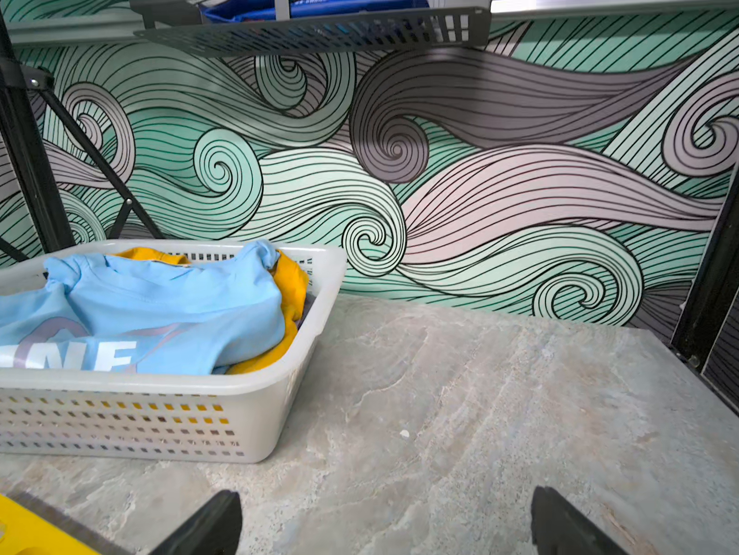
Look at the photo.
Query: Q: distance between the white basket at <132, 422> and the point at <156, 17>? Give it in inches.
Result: About 17.1 inches.
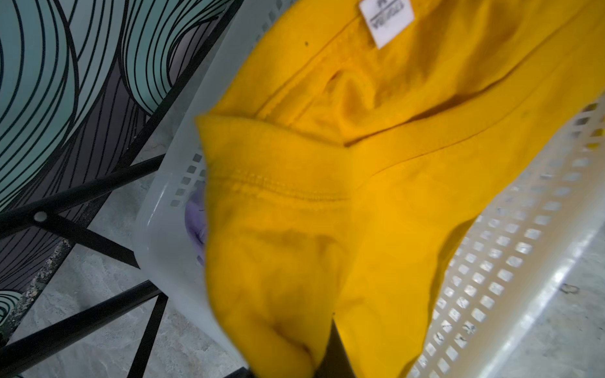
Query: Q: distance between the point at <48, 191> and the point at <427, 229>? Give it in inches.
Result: About 16.4 inches.
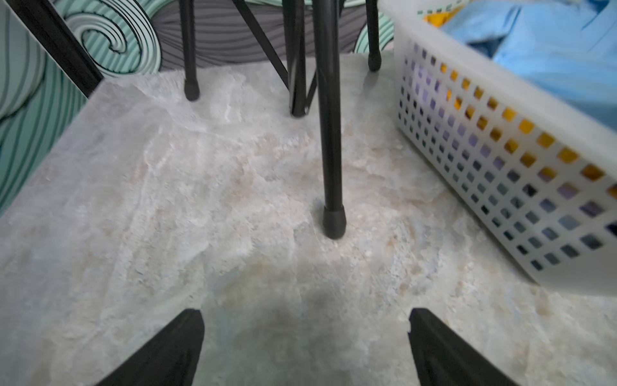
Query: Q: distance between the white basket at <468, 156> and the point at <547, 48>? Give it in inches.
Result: About 3.0 inches.
